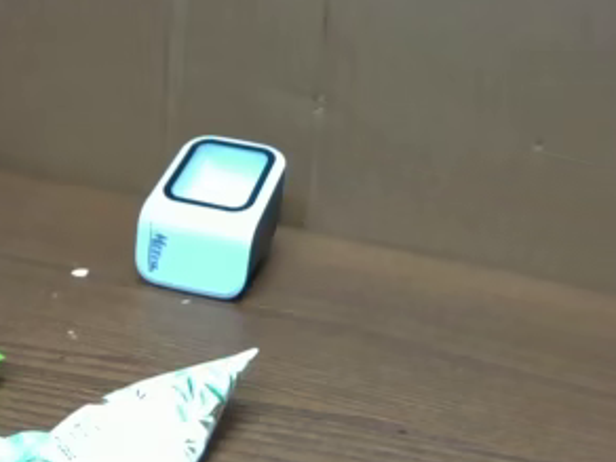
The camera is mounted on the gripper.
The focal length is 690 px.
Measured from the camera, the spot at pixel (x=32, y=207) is 64.2 cm away.
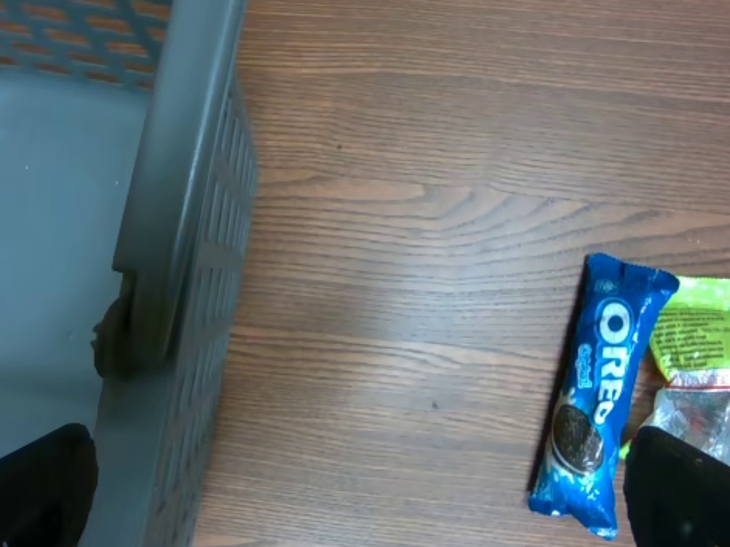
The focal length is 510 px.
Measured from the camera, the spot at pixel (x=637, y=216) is 40.3 cm away.
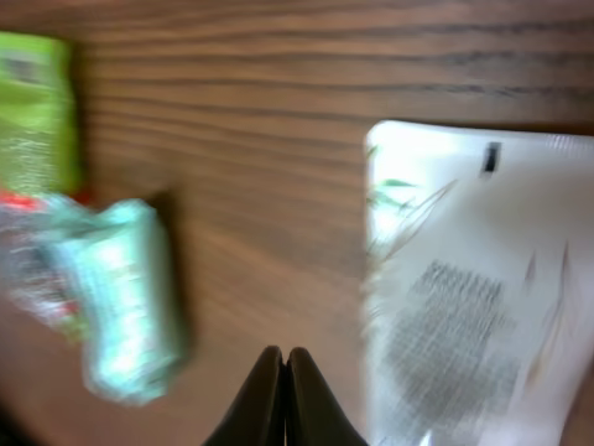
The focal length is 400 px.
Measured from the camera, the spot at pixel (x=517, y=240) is 12.3 cm away.
